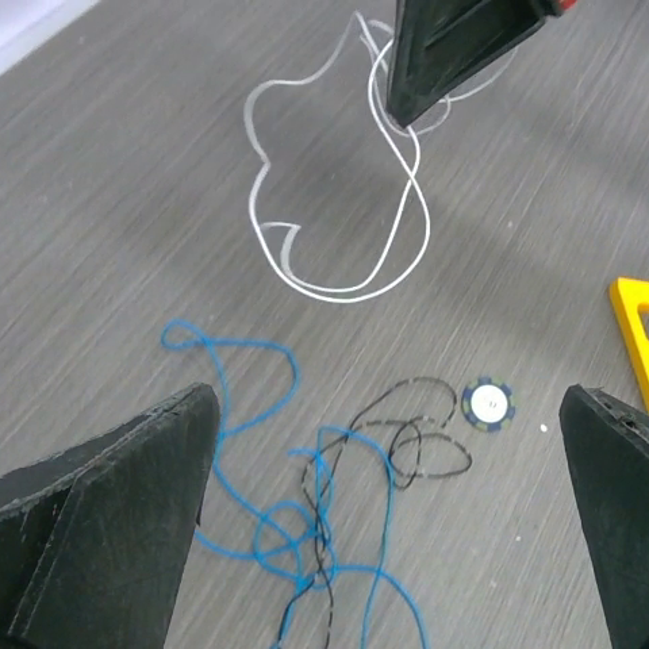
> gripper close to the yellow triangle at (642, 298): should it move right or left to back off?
Left.
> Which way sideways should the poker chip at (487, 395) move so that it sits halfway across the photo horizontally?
Left.
